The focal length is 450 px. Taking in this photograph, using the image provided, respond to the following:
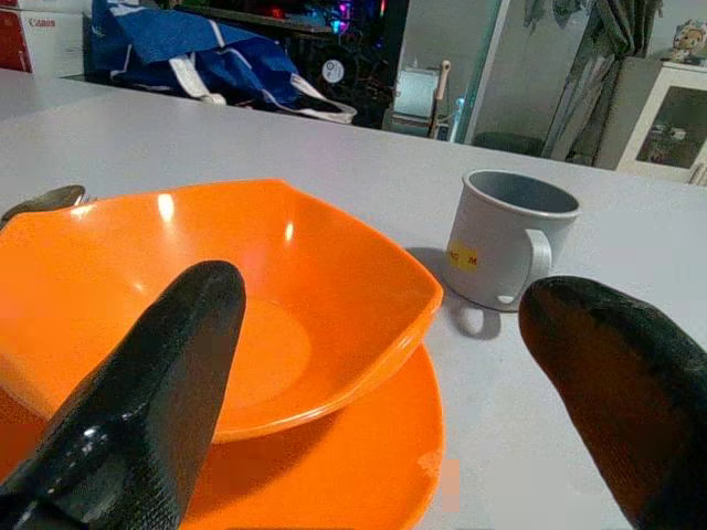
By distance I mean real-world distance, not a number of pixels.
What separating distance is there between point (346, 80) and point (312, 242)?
801 millimetres

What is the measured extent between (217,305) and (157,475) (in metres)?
0.030

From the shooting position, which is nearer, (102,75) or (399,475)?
(399,475)

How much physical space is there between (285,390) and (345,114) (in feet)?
2.208

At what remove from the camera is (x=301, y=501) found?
0.165 metres

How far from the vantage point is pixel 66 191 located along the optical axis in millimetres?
342

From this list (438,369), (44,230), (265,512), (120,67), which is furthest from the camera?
(120,67)

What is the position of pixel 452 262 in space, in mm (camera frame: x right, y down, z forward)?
(71, 1, 325)

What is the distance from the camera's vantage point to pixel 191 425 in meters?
0.071

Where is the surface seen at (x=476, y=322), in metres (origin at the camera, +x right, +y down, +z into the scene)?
(0.081, 0.041, 0.296)

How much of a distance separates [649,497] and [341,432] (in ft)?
0.458

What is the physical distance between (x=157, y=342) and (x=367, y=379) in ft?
0.323

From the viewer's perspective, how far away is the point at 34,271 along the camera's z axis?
19.7 cm

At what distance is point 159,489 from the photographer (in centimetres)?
6.1

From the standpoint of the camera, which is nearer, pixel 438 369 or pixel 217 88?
pixel 438 369

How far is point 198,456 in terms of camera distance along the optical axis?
0.075m

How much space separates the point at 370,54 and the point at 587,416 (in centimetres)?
110.1

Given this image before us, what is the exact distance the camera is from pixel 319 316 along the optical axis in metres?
0.248

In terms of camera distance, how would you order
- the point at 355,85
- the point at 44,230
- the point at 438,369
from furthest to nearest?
1. the point at 355,85
2. the point at 438,369
3. the point at 44,230

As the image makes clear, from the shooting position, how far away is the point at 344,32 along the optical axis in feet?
3.697

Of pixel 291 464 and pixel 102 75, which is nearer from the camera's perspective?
pixel 291 464

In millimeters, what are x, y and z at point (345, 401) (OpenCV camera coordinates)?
(-3, 46, 145)

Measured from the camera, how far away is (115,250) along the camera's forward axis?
0.233 meters
